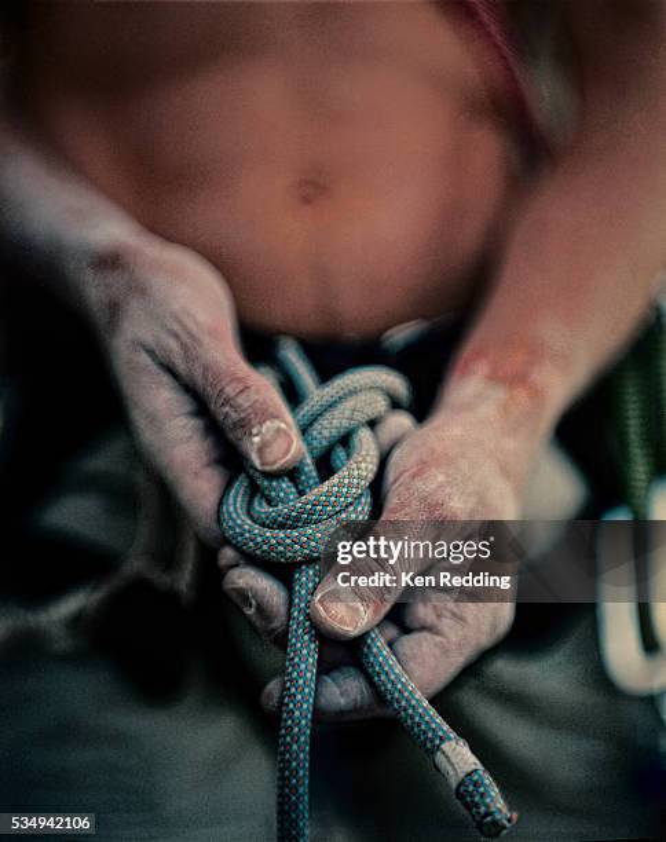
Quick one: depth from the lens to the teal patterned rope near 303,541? 37.3 centimeters
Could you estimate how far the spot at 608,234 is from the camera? 45.0 centimeters
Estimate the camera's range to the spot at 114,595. 41.4 centimeters
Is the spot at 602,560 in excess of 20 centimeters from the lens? yes
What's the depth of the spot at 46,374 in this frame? 44.8 centimeters
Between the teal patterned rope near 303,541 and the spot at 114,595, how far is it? 8.4 centimeters
